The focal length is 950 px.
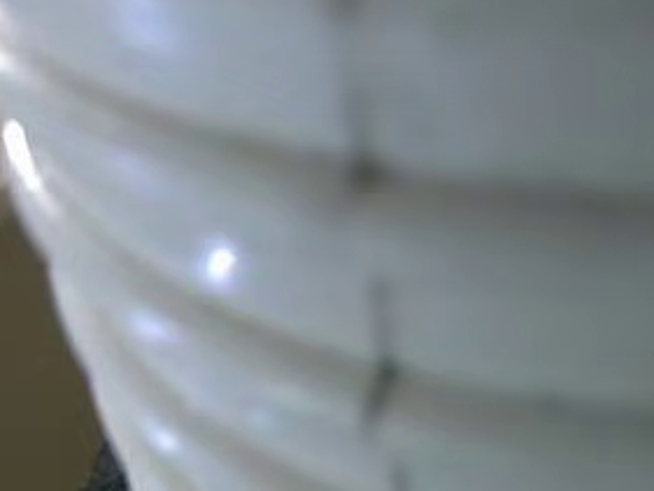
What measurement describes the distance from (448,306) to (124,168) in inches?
1.13

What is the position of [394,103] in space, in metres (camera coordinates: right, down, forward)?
(0.005, -0.010, 0.064)

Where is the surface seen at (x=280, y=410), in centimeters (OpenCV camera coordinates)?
(-0.3, 1.2, 7.4)

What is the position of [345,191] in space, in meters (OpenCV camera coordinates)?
(0.001, -0.004, 0.068)

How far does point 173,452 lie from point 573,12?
0.158 feet

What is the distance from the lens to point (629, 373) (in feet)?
0.216

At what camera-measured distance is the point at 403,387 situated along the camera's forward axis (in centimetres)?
7.0

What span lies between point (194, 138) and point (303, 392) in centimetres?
2.1

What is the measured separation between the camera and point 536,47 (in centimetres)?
6.0

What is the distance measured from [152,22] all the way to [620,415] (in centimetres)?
4.5

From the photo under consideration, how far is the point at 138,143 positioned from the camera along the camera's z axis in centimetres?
7.6

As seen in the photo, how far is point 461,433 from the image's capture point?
69 mm

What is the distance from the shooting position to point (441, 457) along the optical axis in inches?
2.76

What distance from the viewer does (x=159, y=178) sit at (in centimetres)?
7.6

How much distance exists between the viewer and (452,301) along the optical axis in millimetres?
67

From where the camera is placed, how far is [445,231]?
2.58 inches

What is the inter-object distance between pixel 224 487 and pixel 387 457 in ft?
0.050
